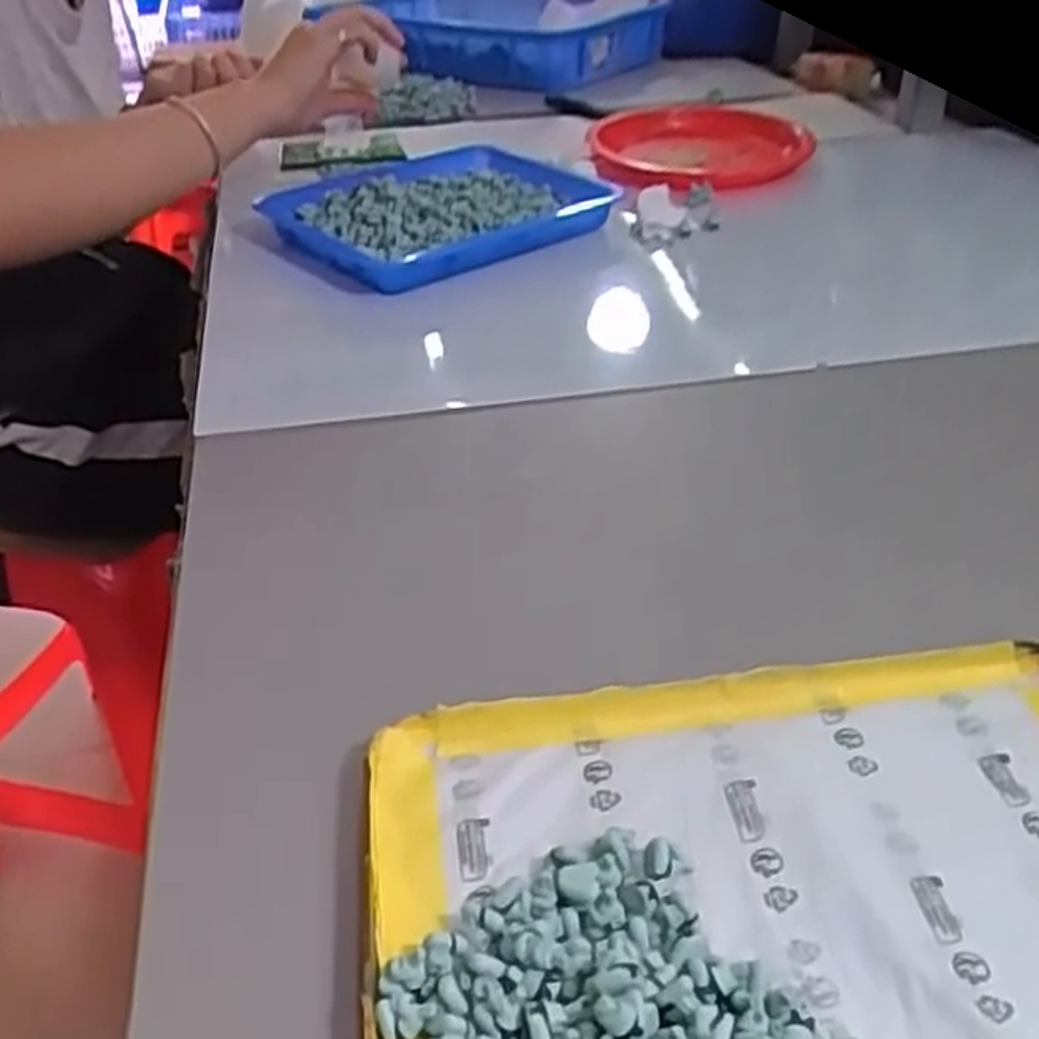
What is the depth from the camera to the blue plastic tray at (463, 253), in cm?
78.1
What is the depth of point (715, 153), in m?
0.900
